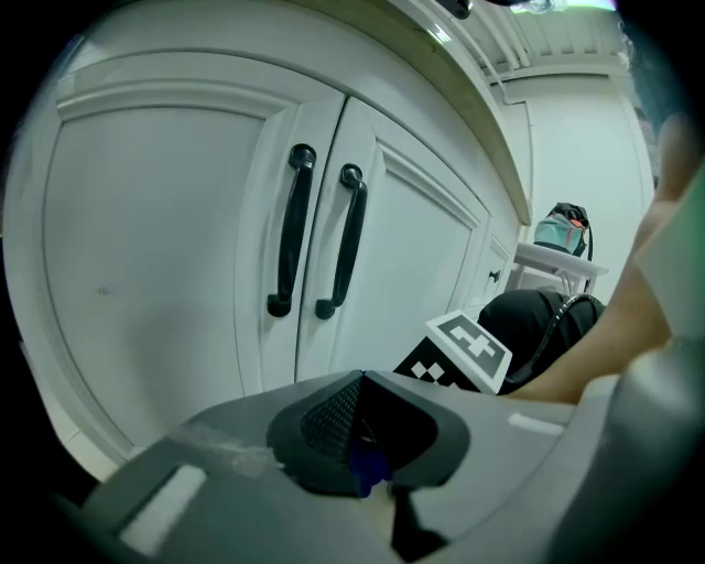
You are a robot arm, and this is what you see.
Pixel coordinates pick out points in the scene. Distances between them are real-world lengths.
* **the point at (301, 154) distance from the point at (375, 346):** 19.9 centimetres
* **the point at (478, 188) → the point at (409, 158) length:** 16.4 centimetres
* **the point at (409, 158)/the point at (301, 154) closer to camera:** The point at (301, 154)
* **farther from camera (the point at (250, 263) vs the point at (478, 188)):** The point at (478, 188)
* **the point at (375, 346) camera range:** 19.5 centimetres
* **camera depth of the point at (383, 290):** 17.1 centimetres
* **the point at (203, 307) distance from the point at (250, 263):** 4.8 centimetres
